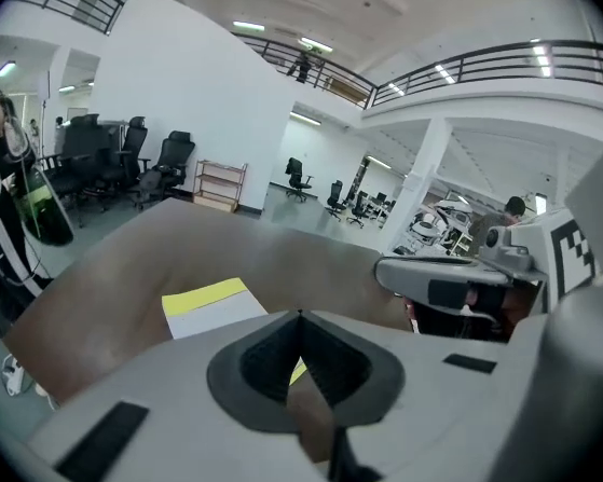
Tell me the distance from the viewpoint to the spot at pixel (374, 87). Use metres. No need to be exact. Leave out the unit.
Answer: 3.11
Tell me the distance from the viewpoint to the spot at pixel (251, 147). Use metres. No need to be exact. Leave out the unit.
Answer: 2.19
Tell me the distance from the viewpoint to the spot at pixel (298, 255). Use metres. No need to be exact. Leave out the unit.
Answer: 0.63
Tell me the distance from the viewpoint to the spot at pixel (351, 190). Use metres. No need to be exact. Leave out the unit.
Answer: 5.82
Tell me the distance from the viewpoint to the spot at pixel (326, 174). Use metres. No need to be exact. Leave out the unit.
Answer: 5.31
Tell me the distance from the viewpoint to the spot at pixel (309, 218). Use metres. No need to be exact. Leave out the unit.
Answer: 3.74
